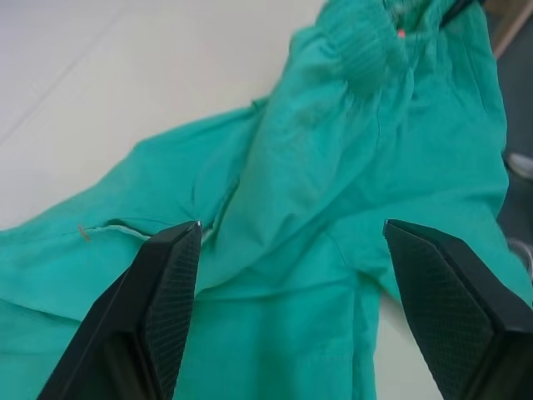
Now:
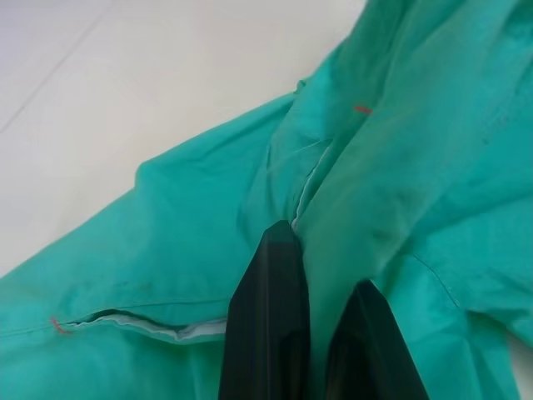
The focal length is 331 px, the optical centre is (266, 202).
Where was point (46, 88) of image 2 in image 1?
[52, 78]
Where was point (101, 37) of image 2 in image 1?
[101, 39]
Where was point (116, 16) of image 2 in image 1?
[115, 21]
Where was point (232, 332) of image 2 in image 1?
on the gripper
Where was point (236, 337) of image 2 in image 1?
on the gripper
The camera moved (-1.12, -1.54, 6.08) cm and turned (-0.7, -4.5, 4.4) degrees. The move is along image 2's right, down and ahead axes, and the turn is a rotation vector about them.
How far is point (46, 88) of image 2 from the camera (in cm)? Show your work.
Same point in image 1: (52, 78)
Lens distortion: small
Corrected for the turn = (52, 78) rotated by (0.7, 4.5, -4.4) degrees = (78, 94)
Disparity in x = 78 − 46 = 32 px
Pixels from centre = 78 − 266 = -188 px
Depth = (focal length × move right − pixels from centre × move ahead) ÷ disparity = (331 × (-1.12) − (-188) × 6.08) ÷ 32 = (-370.72 − (-1143.04)) ÷ 32 = 772.32 ÷ 32 = 24.1 cm
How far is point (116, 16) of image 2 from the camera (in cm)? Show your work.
Same point in image 1: (115, 21)
Lens distortion: small
Corrected for the turn = (115, 21) rotated by (0.7, 4.5, -4.4) degrees = (131, 33)
Disparity in y = 33 − 16 = 17 px
Pixels from centre = 33 − 202 = -169 px
Depth = (focal length × move down − pixels from centre × move ahead) ÷ disparity = (331 × (-1.54) − (-169) × 6.08) ÷ 17 = (-509.74 − (-1027.52)) ÷ 17 = 517.78 ÷ 17 = 30.5 cm
